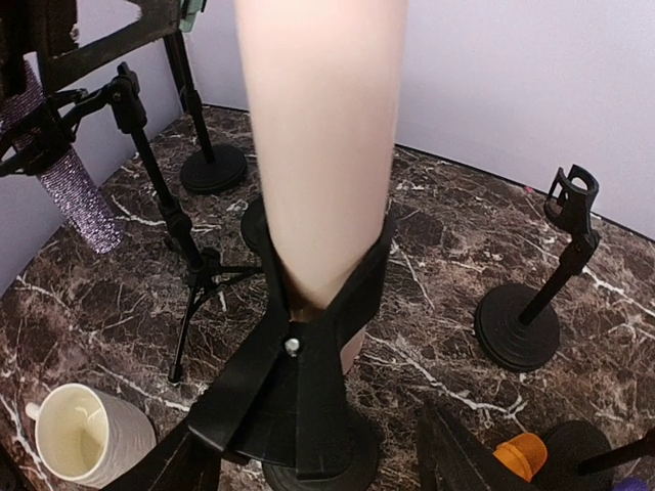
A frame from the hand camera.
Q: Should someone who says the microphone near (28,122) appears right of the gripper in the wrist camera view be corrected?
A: Yes
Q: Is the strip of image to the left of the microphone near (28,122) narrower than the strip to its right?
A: Yes
